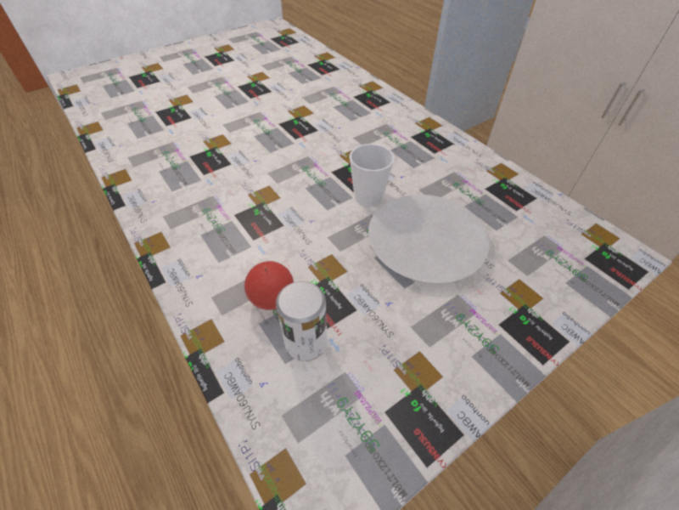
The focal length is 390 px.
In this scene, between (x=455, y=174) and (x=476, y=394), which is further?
(x=455, y=174)

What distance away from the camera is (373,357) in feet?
1.971

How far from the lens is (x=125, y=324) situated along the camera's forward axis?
1.342 m

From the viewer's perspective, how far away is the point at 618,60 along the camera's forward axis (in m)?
1.279

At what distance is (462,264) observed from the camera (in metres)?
0.703

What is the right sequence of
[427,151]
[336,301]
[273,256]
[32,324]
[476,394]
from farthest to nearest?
[32,324]
[427,151]
[273,256]
[336,301]
[476,394]

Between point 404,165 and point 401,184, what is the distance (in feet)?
0.222

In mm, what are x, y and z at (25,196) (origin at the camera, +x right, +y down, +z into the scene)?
(-1403, -260, 1754)

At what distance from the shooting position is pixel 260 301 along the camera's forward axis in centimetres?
60.8

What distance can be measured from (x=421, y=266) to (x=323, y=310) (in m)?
0.256

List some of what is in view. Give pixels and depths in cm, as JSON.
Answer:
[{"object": "plate", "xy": [429, 238], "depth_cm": 75.3}, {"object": "cup", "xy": [370, 180], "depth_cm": 75.0}, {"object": "can", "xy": [303, 320], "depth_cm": 50.5}]

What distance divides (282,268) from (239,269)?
4.80 inches

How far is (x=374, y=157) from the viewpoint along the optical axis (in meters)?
0.799

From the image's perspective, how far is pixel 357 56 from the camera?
8.759 feet

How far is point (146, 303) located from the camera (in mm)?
1395

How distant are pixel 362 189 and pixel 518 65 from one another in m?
1.170

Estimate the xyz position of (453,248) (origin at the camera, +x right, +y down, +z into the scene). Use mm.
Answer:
(215, -12, 737)

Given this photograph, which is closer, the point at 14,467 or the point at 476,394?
the point at 476,394
